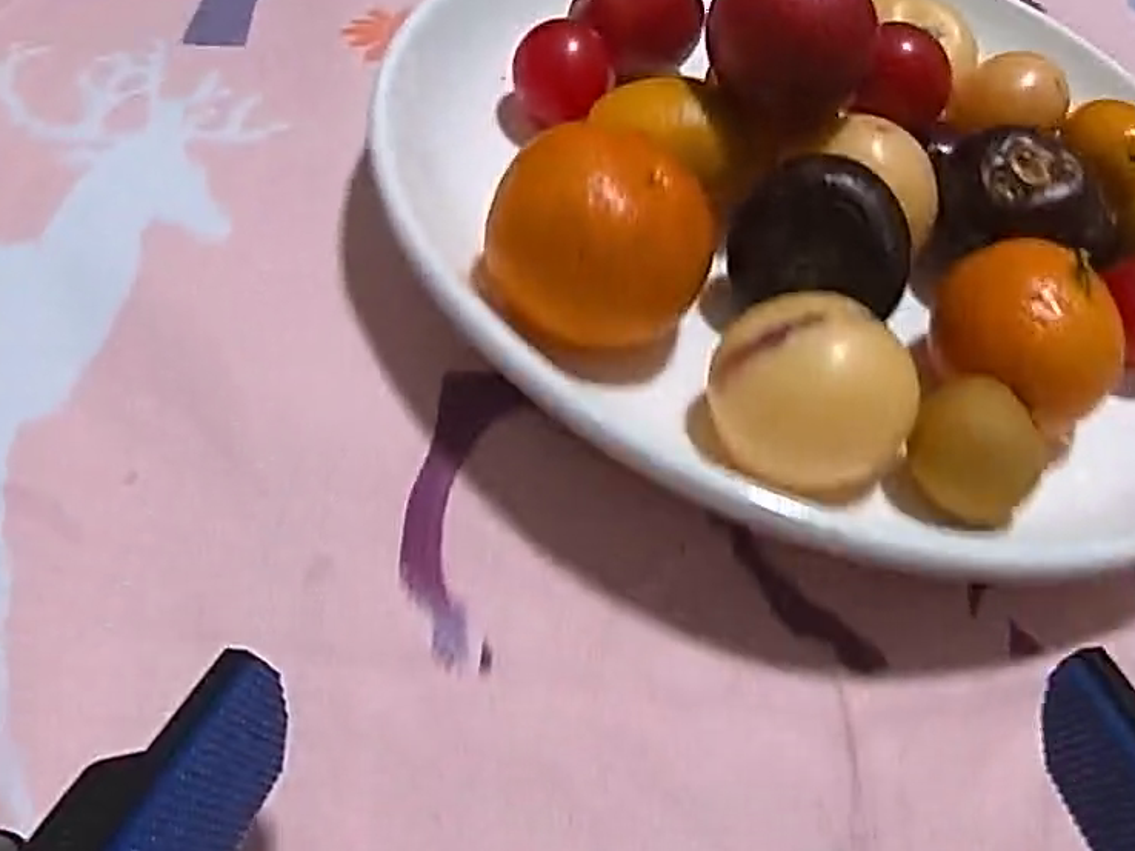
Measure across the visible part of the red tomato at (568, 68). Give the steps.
Physical size: about 2.6 cm
Edge pixels: (514, 82), (611, 58)
Size in the image = sqrt((611 - 514)^2 + (82 - 58)^2) = 100 px
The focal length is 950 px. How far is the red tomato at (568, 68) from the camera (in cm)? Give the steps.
Distance = focal length * physical size / size in the image = 950 * 2.6 / 100 = 24.7 cm
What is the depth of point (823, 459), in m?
0.173
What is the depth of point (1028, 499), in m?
0.184
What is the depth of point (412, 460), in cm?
18.4
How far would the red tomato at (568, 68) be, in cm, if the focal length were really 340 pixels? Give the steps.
Distance = focal length * physical size / size in the image = 340 * 2.6 / 100 = 8.8 cm
